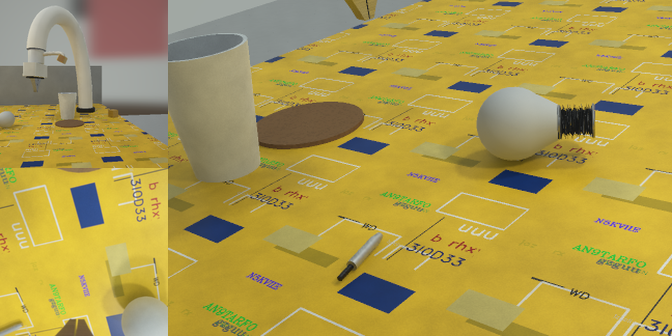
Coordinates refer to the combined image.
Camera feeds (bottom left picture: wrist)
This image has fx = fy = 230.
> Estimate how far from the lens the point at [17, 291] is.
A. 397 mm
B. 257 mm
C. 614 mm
B
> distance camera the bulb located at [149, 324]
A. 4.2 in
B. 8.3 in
B
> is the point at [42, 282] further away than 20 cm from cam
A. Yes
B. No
A
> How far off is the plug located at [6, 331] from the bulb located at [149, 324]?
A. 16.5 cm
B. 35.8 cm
A
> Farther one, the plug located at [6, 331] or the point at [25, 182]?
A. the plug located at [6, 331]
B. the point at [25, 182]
A
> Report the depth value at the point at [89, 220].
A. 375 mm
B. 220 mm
B
